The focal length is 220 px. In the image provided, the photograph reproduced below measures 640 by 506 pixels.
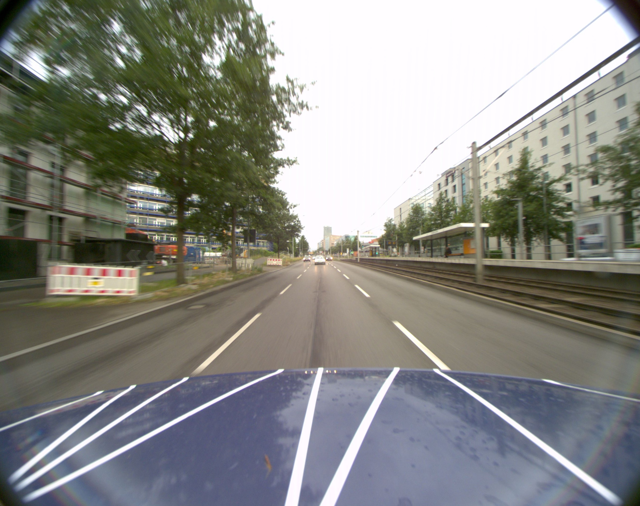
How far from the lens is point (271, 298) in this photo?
8750 millimetres

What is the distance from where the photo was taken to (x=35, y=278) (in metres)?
10.8

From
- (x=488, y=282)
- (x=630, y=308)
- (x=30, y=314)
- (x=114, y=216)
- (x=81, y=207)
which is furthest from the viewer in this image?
(x=114, y=216)

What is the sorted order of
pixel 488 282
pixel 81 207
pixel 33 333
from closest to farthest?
pixel 33 333
pixel 488 282
pixel 81 207

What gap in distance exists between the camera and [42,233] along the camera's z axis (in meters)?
13.4

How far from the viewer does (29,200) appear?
1299 centimetres

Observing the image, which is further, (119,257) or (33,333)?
(119,257)

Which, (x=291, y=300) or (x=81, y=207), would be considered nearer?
(x=291, y=300)

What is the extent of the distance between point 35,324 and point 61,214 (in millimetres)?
13606

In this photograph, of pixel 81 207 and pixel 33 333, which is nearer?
pixel 33 333

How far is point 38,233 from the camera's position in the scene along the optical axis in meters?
13.3

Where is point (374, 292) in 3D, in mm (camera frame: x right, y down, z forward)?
(2189, 1515, 9212)

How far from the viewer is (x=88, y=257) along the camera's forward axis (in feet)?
45.1

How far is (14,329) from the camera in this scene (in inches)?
199

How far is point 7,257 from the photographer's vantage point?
1001 centimetres

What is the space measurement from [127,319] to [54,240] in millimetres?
16334

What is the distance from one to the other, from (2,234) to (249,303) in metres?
14.5

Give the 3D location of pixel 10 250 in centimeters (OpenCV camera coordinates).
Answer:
(-1404, -24, 1017)

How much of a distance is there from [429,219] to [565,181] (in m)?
21.4

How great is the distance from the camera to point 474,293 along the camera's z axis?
375 inches

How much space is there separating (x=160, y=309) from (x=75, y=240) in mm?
14098

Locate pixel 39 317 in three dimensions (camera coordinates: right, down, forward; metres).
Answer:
(-7.48, 1.63, 5.96)

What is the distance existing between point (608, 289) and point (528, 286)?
8.15 ft
